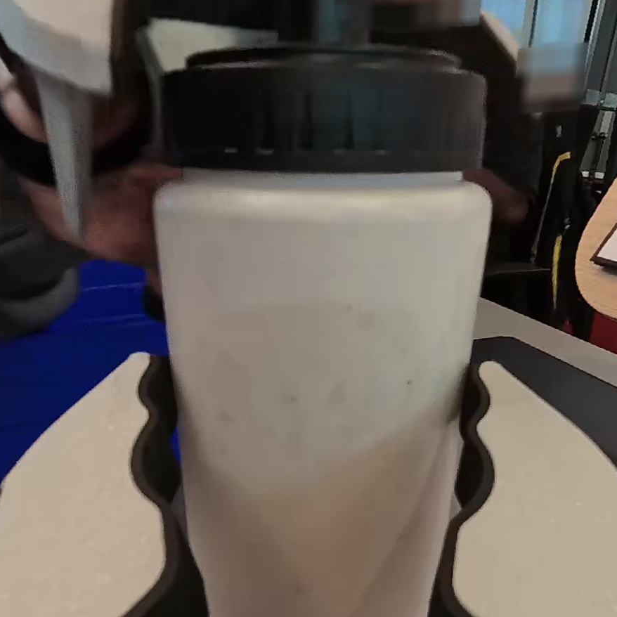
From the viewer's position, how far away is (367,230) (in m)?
0.10

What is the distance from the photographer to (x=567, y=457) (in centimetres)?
9.2

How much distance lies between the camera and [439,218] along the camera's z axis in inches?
4.02

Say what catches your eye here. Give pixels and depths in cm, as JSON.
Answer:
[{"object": "blue bin", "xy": [24, 393], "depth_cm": 30.4}, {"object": "ribbed lid", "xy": [322, 114], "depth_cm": 9.6}, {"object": "upright bottle", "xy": [320, 393], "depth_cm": 10.5}]

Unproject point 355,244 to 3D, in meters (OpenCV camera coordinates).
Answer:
(0.008, -0.010, 0.098)

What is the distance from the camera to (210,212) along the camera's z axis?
103 millimetres

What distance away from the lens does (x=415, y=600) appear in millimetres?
125

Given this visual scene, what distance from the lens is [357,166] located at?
0.10 metres

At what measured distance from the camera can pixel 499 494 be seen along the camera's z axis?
0.272 ft

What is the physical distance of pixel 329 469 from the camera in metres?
0.11
